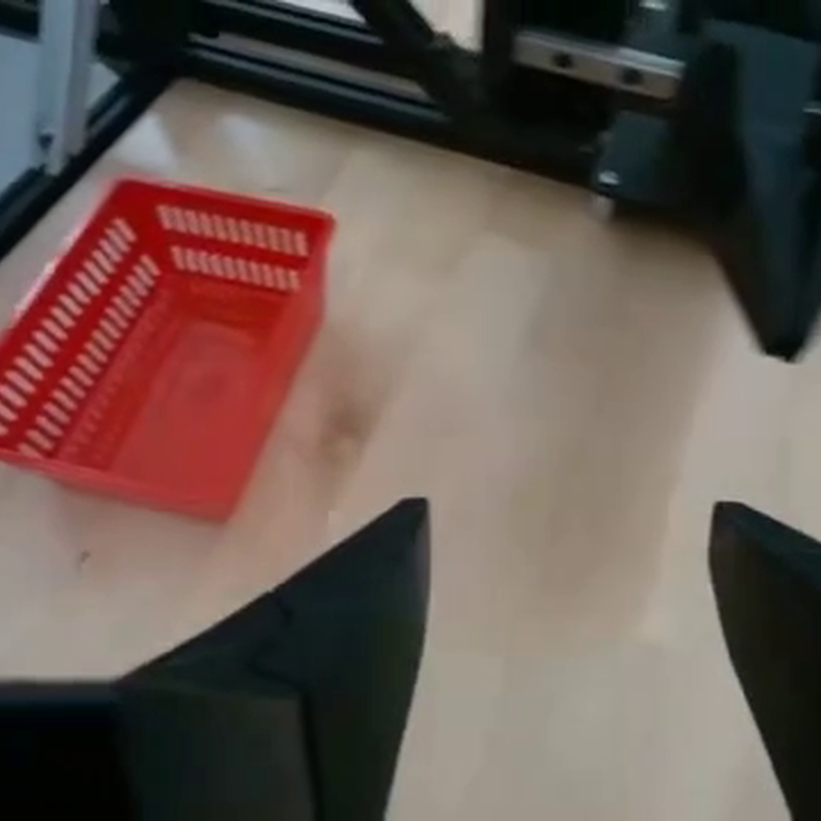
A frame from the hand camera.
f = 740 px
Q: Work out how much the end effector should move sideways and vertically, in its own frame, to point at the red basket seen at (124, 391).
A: left: 7.8 in; down: 2.4 in
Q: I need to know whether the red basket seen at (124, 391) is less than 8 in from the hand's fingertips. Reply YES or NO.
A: NO
